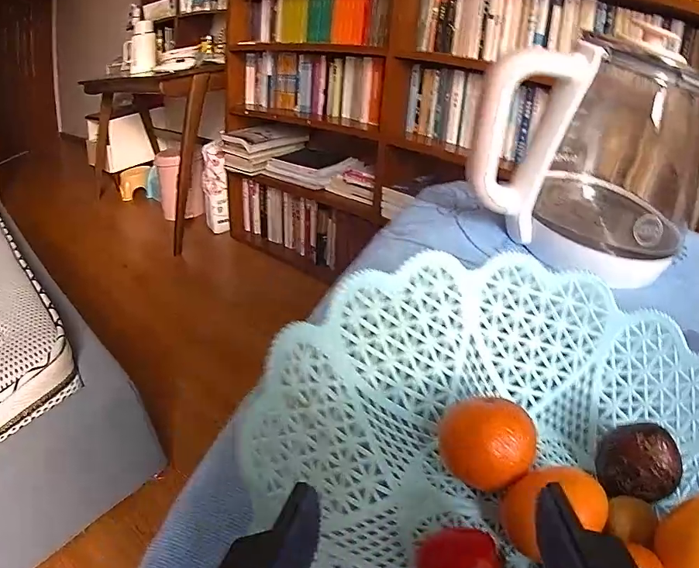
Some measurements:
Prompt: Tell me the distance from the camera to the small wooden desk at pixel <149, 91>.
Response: about 169 centimetres

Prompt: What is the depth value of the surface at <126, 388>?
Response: about 89 centimetres

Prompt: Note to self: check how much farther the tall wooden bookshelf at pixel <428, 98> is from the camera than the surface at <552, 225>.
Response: about 94 centimetres

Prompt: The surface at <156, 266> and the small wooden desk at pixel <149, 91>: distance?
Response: about 72 centimetres

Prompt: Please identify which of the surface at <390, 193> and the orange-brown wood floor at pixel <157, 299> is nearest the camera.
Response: the surface at <390, 193>

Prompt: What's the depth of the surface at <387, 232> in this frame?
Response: about 37 centimetres

